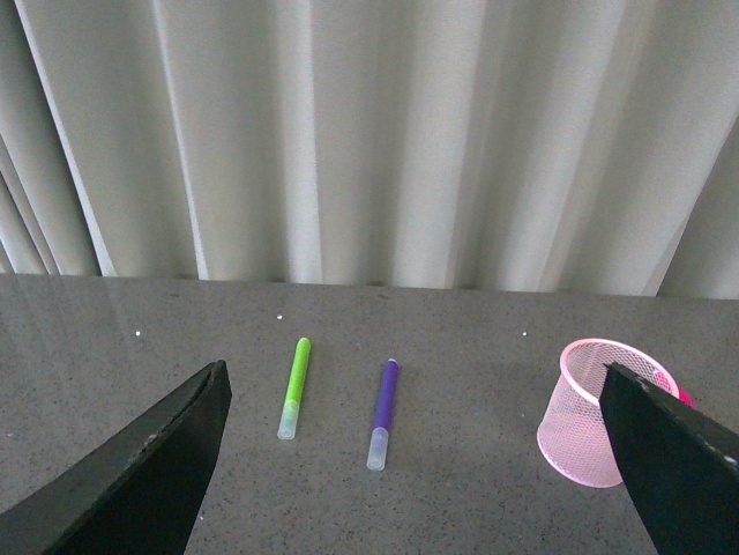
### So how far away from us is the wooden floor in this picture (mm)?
I don't see any wooden floor in this image.

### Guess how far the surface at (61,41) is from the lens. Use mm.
479 mm from the camera.

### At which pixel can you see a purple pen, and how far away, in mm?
(382,413), 450 mm

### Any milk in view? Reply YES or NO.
NO.

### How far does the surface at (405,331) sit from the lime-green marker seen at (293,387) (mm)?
~168 mm

